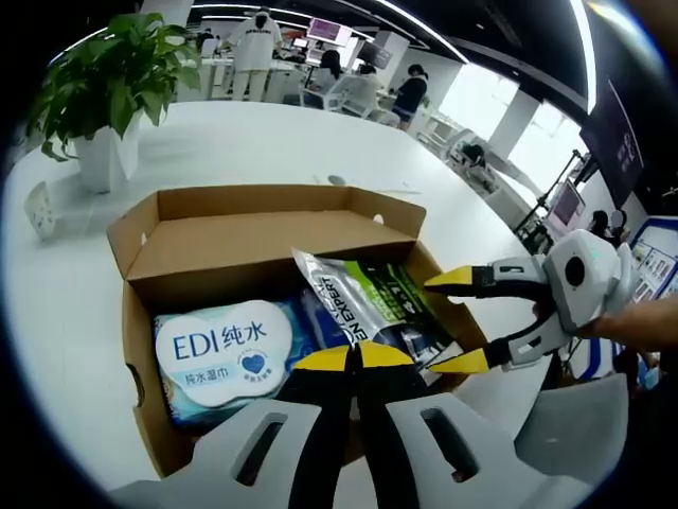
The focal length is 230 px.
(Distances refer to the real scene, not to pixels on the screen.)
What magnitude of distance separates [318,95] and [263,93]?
28.01 inches

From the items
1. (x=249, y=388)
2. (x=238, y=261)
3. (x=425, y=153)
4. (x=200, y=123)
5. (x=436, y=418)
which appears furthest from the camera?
(x=425, y=153)

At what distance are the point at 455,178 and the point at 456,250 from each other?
0.522 metres

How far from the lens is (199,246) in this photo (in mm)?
168

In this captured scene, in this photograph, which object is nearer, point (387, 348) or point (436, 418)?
point (436, 418)

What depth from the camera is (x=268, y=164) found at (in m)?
0.411

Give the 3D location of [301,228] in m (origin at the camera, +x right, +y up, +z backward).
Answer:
(-0.053, 0.019, -0.250)

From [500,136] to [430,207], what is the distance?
4.820 meters

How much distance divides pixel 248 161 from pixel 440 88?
19.443ft

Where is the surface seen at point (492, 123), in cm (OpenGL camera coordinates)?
(311.7, 264.9, -361.1)

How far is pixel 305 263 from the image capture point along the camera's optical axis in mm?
156

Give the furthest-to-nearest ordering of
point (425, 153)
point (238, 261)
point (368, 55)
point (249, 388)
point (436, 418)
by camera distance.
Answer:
point (368, 55) > point (425, 153) > point (238, 261) > point (249, 388) > point (436, 418)

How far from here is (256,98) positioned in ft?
6.719

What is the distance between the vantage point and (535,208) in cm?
142.1

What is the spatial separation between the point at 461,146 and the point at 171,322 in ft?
15.525

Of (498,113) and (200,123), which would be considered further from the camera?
(498,113)

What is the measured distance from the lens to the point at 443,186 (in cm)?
69.0

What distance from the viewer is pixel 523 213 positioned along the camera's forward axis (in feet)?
5.519

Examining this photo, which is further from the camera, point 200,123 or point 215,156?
point 200,123

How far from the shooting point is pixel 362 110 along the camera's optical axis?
258.7cm

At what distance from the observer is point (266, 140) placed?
0.482 m

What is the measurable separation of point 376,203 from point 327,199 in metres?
0.077

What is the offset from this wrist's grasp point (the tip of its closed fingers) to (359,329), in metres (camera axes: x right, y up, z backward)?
(0.009, -0.001, -0.008)

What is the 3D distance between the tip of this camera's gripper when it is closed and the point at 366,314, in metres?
0.027

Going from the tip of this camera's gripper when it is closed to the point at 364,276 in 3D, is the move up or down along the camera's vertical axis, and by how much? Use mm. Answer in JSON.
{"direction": "up", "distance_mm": 22}

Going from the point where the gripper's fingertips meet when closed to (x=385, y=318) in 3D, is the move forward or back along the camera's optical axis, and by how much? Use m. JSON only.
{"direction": "forward", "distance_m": 0.041}

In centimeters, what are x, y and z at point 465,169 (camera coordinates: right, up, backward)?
(225.9, 147.6, -374.6)
